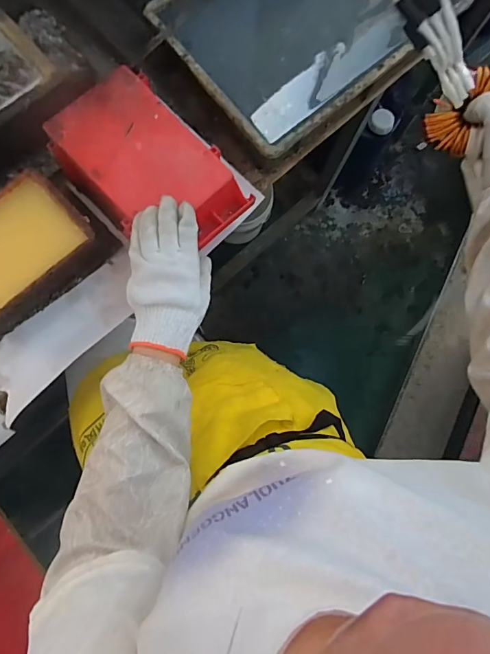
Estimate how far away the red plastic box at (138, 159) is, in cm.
52.7
